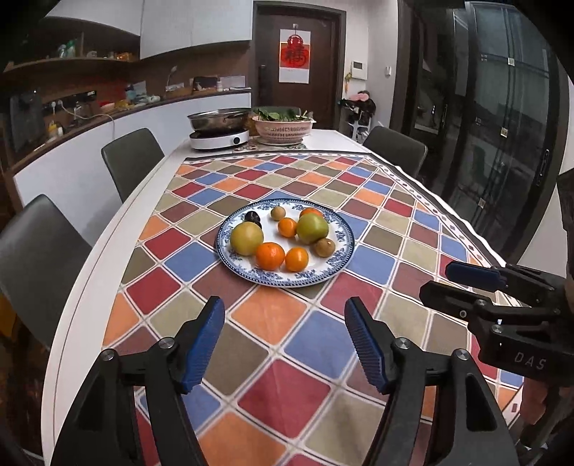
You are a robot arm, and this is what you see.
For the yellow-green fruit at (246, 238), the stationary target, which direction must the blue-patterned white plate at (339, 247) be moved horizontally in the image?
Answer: left
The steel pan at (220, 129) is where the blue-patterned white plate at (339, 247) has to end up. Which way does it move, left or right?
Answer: left
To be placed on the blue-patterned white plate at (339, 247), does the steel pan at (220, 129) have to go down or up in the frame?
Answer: down
